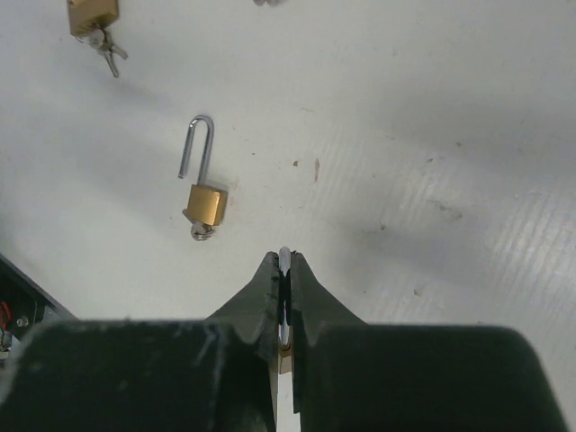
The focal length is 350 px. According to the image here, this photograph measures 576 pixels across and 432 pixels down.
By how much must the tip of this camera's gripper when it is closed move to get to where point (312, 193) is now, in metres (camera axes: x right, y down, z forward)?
(0.017, -0.034, 0.084)

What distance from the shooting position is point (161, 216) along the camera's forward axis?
30.2 cm

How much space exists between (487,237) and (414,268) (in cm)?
4.3

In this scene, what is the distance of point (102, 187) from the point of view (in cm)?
33.8

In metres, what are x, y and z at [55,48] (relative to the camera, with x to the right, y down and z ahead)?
(-0.243, -0.177, 0.360)

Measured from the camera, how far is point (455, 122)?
0.191m

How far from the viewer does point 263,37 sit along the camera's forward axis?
24.4 cm

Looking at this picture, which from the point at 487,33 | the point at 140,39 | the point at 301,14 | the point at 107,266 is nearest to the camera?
the point at 487,33

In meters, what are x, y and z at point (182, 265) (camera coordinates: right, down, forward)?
(-0.090, 0.040, 0.294)

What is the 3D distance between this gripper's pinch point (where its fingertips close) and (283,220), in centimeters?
9.8

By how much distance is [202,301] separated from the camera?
0.937 feet

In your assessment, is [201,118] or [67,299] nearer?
[201,118]

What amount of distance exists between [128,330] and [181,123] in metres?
0.275

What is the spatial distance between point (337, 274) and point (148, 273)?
7.12 inches

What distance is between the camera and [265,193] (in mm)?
251

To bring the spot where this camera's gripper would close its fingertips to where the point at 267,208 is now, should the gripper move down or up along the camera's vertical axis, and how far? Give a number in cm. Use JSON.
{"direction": "up", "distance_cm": 2.5}

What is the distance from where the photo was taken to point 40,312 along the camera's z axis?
40.5 cm

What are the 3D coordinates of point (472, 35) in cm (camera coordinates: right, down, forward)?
(9.7, -9.7, 18.4)

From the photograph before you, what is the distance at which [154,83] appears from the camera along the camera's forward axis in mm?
297

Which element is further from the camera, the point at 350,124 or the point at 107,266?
the point at 107,266

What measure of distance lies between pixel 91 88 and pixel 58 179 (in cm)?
10.7

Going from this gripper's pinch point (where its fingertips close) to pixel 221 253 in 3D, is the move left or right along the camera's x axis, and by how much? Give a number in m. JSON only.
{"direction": "left", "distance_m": 0.051}

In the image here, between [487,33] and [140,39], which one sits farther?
[140,39]

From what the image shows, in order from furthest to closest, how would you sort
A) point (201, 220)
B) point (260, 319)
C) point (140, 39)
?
point (140, 39)
point (201, 220)
point (260, 319)

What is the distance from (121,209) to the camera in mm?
327

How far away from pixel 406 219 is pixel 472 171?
0.143 feet

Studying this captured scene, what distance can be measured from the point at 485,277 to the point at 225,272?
0.583 feet
